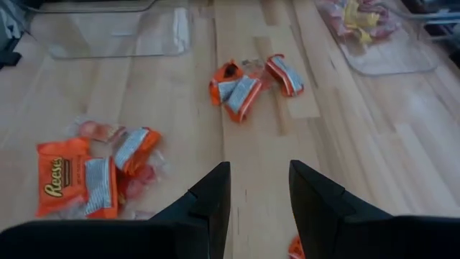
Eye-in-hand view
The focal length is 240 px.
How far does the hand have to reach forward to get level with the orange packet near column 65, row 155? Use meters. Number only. 0.145
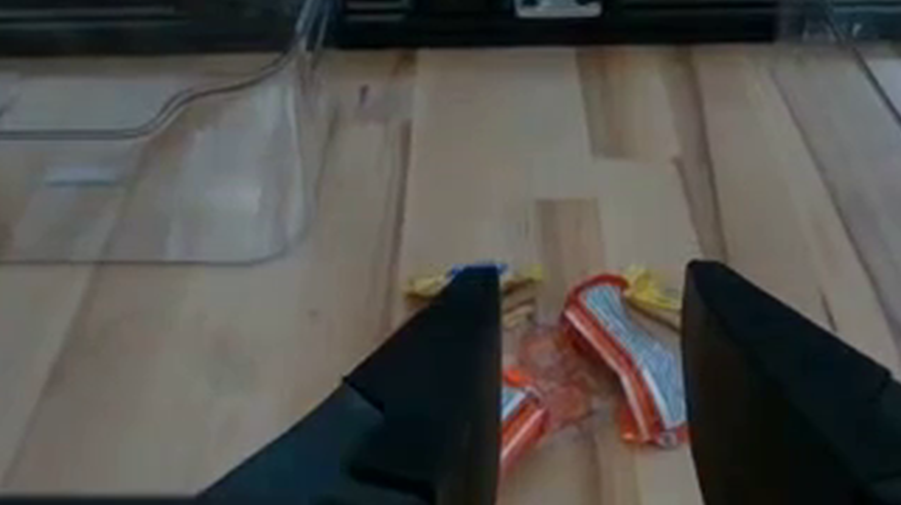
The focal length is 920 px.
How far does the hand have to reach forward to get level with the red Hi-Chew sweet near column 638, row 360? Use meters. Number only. 0.197
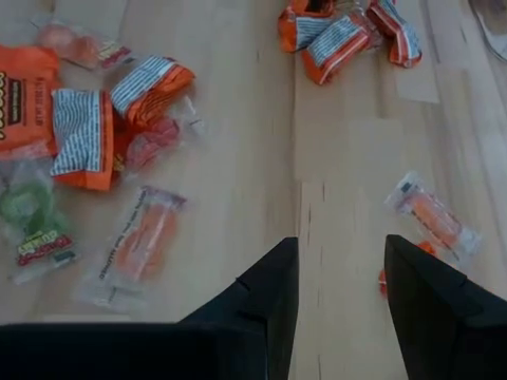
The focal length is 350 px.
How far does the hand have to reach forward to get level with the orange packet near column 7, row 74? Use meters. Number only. 0.125
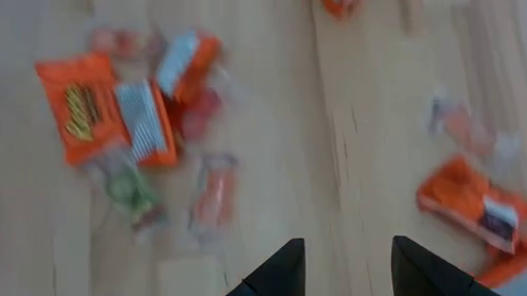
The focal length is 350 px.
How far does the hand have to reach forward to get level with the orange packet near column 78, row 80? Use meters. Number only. 0.179
